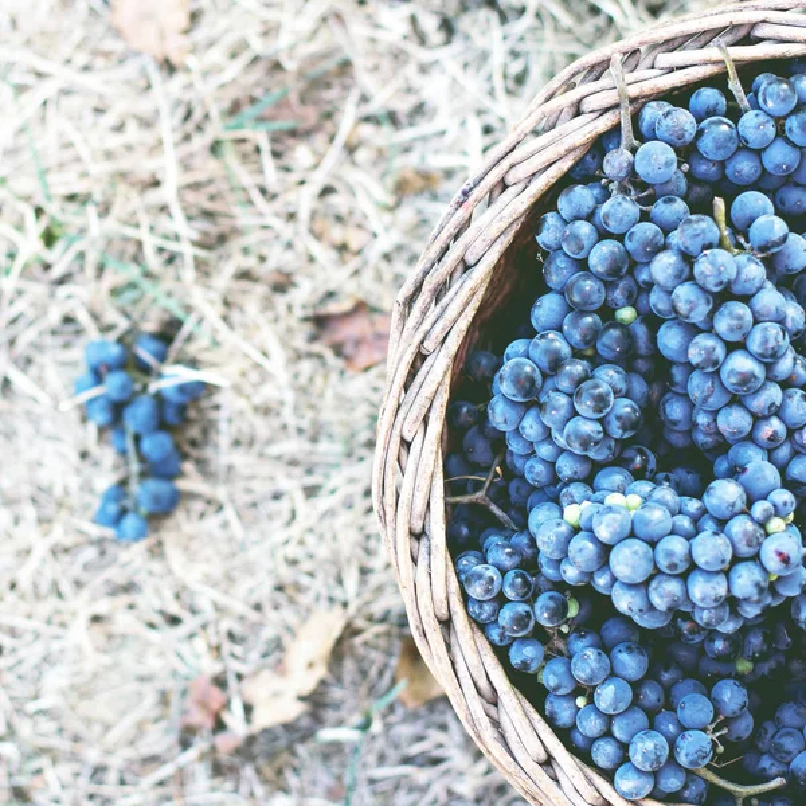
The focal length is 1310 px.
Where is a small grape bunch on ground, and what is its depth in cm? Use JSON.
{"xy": [137, 427], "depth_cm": 53.9}
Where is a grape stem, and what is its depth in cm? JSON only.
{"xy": [623, 104], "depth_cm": 40.4}
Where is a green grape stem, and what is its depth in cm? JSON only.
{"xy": [132, 468], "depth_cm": 54.4}
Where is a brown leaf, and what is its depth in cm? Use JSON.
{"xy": [294, 672], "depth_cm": 53.9}
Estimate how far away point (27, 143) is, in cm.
55.9
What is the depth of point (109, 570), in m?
0.56
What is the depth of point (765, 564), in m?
0.38
